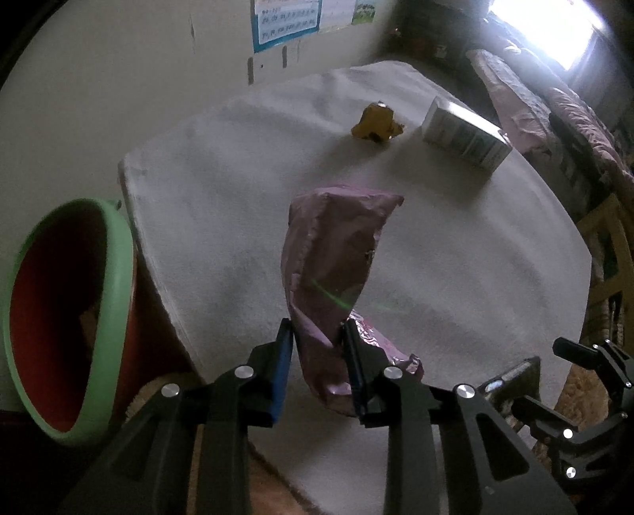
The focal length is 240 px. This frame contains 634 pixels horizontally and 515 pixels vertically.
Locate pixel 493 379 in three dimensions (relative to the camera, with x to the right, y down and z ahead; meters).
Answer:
(0.143, 0.090, 0.143)

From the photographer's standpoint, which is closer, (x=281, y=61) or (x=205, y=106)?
(x=205, y=106)

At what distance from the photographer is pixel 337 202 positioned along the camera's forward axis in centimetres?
11.0

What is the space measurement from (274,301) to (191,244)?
7.7cm

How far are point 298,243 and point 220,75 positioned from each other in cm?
56.0

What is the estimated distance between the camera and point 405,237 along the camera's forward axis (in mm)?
184

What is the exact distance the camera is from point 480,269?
18.0 cm

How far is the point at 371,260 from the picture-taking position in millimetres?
109

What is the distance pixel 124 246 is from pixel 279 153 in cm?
15.6

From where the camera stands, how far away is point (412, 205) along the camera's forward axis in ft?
0.647

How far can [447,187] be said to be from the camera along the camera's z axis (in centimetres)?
21.2

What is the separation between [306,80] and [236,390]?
37.0 cm

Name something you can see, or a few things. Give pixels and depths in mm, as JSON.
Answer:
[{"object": "pink wrapper", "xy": [337, 277], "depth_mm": 109}, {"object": "bin", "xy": [115, 254], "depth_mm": 126}]

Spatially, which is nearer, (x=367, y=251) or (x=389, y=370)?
(x=389, y=370)

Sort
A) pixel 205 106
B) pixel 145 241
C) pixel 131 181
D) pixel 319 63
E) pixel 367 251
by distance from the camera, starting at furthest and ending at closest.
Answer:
1. pixel 319 63
2. pixel 205 106
3. pixel 131 181
4. pixel 145 241
5. pixel 367 251

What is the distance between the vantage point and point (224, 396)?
63 mm

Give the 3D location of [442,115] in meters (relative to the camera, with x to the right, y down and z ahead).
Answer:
(0.135, -0.165, 0.200)

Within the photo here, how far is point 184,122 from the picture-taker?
0.730 feet
